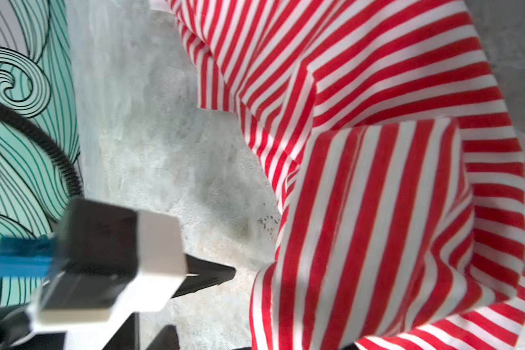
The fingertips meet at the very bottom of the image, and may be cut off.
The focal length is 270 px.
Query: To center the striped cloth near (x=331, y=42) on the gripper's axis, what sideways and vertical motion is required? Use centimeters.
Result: Right by 4.2 cm and up by 8.6 cm.
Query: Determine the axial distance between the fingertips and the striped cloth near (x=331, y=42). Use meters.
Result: 0.086 m.
